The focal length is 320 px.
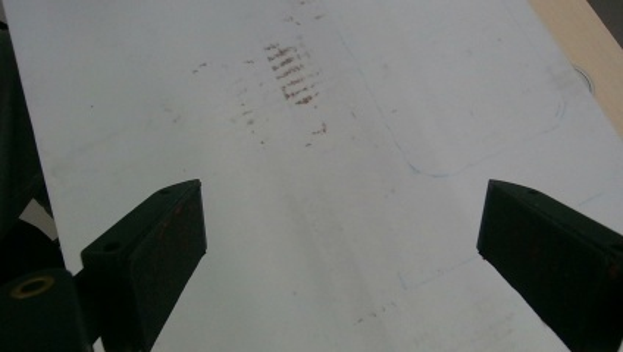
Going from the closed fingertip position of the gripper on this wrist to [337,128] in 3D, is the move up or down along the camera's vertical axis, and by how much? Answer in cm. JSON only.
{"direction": "up", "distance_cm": 5.0}

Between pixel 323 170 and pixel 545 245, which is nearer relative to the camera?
pixel 545 245

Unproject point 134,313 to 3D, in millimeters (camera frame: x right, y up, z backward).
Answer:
(-34, -27, -62)

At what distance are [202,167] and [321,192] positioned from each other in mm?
107

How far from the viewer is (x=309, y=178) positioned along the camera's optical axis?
283mm

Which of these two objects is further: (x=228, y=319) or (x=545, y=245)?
(x=228, y=319)

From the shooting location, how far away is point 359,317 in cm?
25.8

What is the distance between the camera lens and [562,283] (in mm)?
71

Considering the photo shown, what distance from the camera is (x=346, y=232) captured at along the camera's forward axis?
0.896 ft

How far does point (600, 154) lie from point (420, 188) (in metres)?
0.177

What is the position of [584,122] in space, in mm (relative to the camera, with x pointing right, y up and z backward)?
(264, 51, -306)

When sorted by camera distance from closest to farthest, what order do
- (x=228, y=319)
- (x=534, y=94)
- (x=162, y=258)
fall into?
(x=162, y=258), (x=228, y=319), (x=534, y=94)

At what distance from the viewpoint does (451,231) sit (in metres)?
0.276

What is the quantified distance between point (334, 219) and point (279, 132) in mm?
93

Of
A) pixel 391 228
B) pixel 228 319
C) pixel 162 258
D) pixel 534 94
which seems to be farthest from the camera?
pixel 534 94

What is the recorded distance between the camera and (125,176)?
27.9cm

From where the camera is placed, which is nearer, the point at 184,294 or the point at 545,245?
the point at 545,245

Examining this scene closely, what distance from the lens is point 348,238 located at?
272 millimetres

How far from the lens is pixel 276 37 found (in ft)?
1.039

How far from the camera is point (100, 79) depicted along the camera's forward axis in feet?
0.986

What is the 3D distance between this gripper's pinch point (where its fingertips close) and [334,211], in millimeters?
167

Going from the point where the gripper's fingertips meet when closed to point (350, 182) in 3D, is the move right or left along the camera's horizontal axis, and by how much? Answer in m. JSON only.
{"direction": "right", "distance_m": 0.026}

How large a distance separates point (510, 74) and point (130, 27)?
1.253 ft

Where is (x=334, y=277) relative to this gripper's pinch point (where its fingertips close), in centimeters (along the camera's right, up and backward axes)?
(1.0, -7.8, -15.2)

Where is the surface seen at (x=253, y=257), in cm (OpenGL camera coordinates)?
(-4.8, -6.8, -26.6)

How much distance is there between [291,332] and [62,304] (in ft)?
0.745

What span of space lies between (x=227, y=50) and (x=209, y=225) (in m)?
0.170
